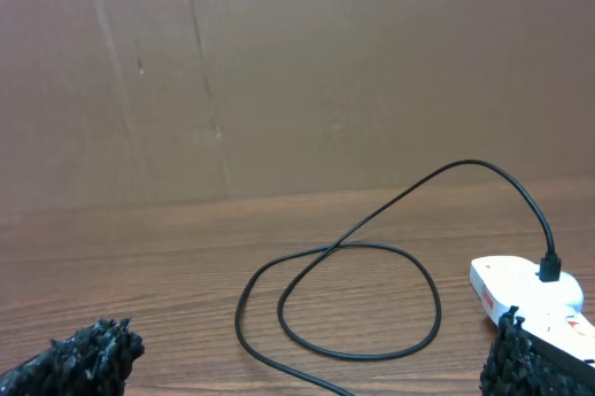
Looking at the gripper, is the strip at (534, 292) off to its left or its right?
right
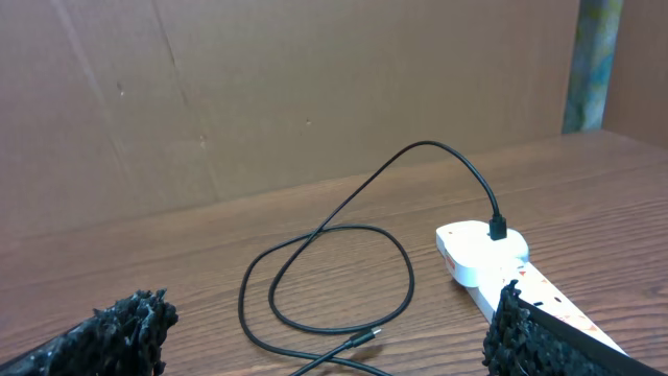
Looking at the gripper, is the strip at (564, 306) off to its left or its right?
right
